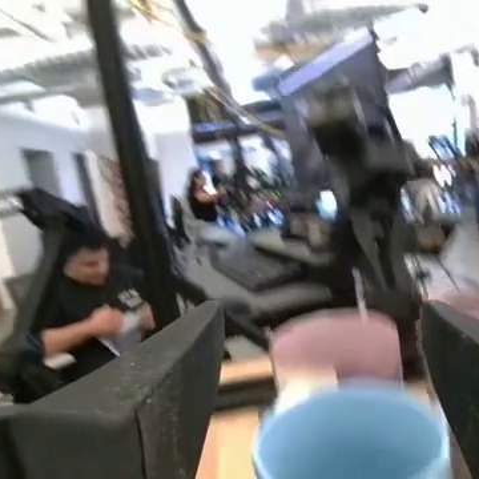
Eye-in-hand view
The TCP must translate sideways to align with the light blue mug at <362, 433>, by 2.9 centimetres to the right.
Along the tool axis, the light blue mug at <362, 433> sits beyond the tool tip by 8.0 centimetres.
